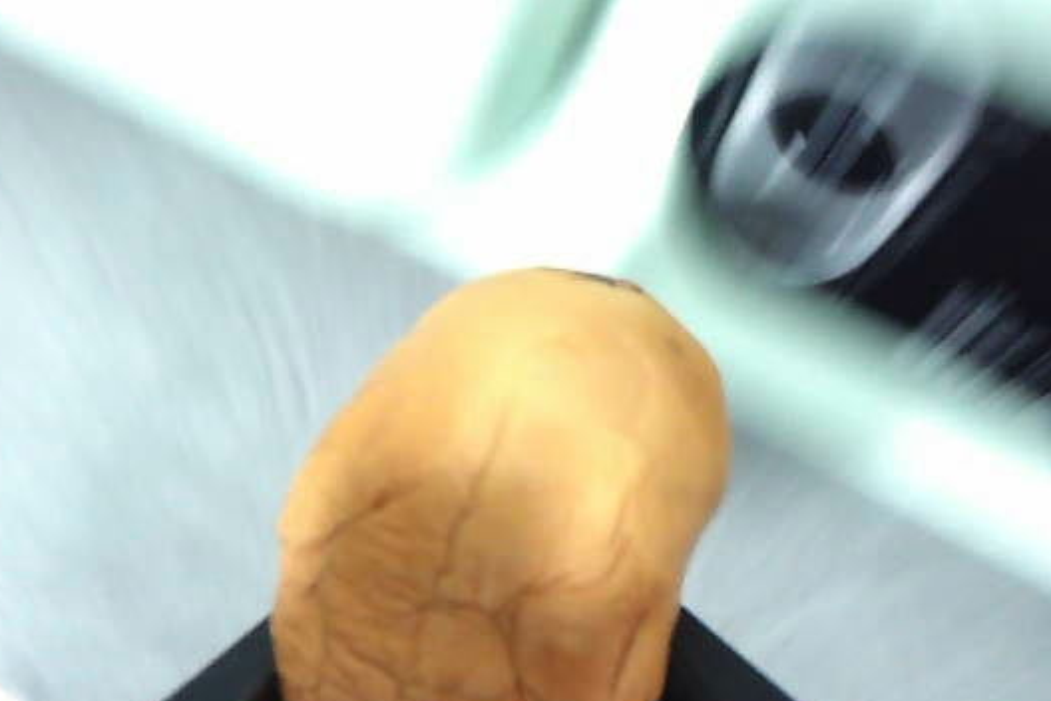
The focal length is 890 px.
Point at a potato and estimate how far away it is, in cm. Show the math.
Location: (500, 584)
Edge pixels: (279, 579), (681, 579)
Size in the image = 681 - 279 = 402 px
True size: about 4.2 cm
Distance = focal length * true size / size in the image = 890 * 4.2 / 402 = 9.3 cm
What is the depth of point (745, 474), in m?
0.226
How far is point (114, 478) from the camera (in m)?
0.281
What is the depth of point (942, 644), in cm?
21.9
